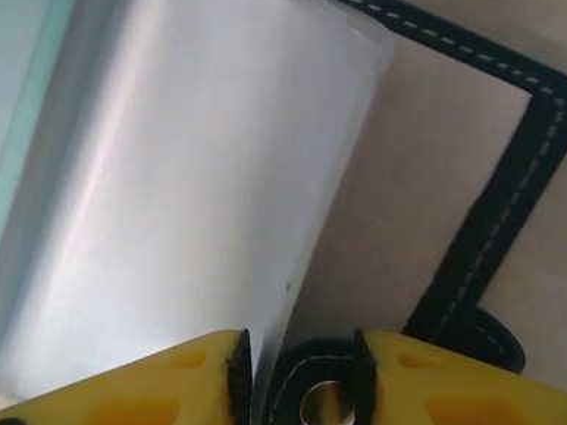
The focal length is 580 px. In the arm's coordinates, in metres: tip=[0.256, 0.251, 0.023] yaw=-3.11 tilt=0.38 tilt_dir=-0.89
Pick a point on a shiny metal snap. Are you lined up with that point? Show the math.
Shiny metal snap: pixel (325, 409)
Going straight down, the gripper lands at: (315, 332)
Offset right in the image: about 0.003 m
Offset up in the image: about -0.012 m
Image right, in the arm's axes = (cos(yaw), sin(yaw)) = (cos(-3.11), sin(-3.11)) = (-1.000, -0.032)
Image up, in the arm's axes = (-sin(yaw), cos(yaw)) = (0.032, -1.000)
Move = offset right * image right + offset up * image up = 0.003 * (-1.000, -0.032) + (-0.012) * (0.032, -1.000) = (-0.003, 0.012) m
Target = tip + move = (0.256, 0.251) + (-0.003, 0.012) = (0.253, 0.263) m
Length of the move = sqrt((-0.003)^2 + 0.012^2) = 0.012 m
Lined up (within 0.02 m)? 0.012 < 0.02, so yes
